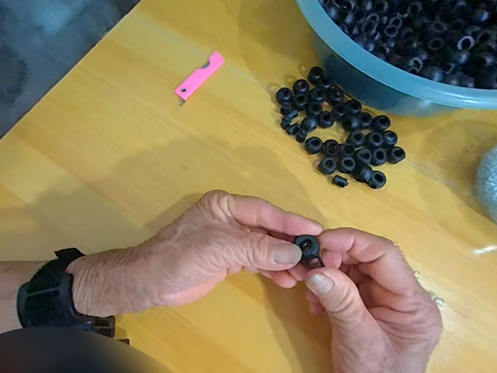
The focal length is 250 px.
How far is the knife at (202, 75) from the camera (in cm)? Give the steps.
Edges: (178, 97), (221, 55)
Actual span across the line of sight ≈ 6.8 cm
Span in the image = √((221 − 178)² + (97 − 55)²) = 60 px
Depth = focal length × actual span ÷ span in the image = 250 × 6.8 ÷ 60 = 28.3 cm
